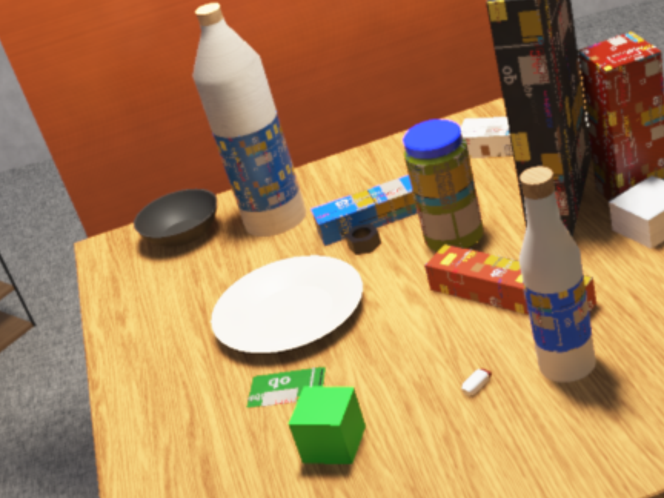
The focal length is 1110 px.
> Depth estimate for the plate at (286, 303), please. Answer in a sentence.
The distance from the camera to the plate at (286, 303) is 1.36 meters.
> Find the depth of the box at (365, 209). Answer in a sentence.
Looking through the camera, the box at (365, 209) is about 1.44 meters away.
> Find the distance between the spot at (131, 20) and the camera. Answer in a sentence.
Measured from the camera, the spot at (131, 20) is 1.73 meters away.
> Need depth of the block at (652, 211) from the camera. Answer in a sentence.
The distance from the camera to the block at (652, 211) is 1.26 meters.
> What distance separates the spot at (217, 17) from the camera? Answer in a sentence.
The estimated depth of the spot at (217, 17) from the camera is 1.37 meters.
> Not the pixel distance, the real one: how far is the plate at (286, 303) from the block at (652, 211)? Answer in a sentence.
The direct distance between the plate at (286, 303) and the block at (652, 211) works out to 0.45 meters.
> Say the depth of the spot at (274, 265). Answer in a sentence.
In camera coordinates, the spot at (274, 265) has a depth of 1.41 meters.
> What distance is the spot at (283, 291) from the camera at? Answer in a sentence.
The scene depth at the spot at (283, 291) is 1.38 meters.
